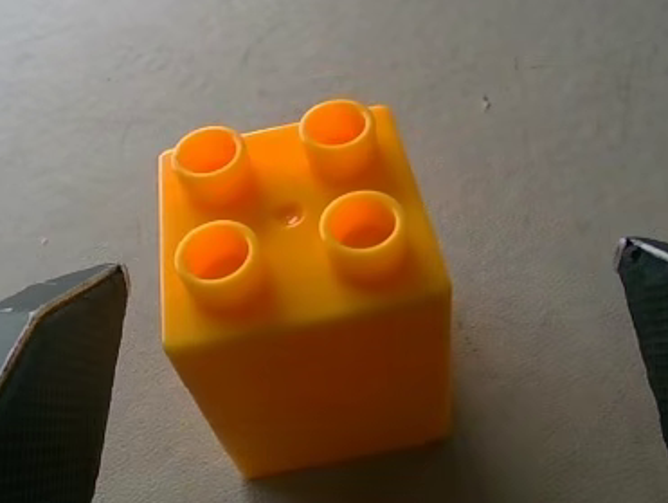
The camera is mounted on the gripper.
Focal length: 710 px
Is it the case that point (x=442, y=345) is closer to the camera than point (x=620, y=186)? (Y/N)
Y
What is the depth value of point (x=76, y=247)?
13.7 cm
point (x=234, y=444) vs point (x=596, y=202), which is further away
point (x=596, y=202)
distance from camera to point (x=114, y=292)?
9.8 cm
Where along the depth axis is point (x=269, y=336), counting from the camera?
7.8 cm
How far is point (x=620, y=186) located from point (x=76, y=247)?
10.2 cm
